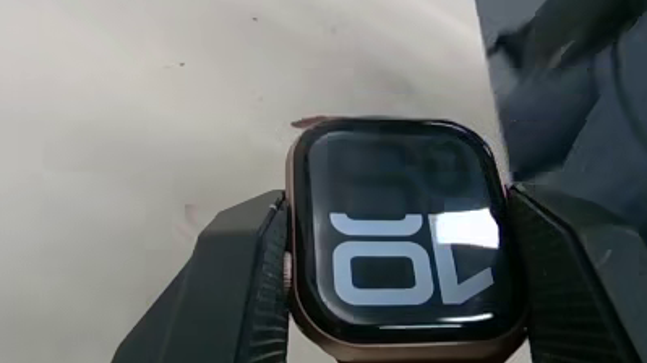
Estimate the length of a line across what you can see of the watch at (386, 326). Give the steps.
True size ~ 3.1 cm
Opposite edges: (301, 328), (525, 324)
Size in pixels = sqrt((525 - 301)**2 + (328 - 324)**2) = 224 px
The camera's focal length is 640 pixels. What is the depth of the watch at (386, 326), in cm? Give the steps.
Depth = focal length * true size / size in pixels = 640 * 3.1 / 224 = 8.9 cm
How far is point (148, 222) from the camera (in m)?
0.184
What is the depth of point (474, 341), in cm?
8.4
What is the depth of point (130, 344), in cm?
6.5
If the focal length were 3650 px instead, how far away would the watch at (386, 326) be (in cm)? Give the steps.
Depth = focal length * true size / size in pixels = 3650 * 3.1 / 224 = 50.5 cm
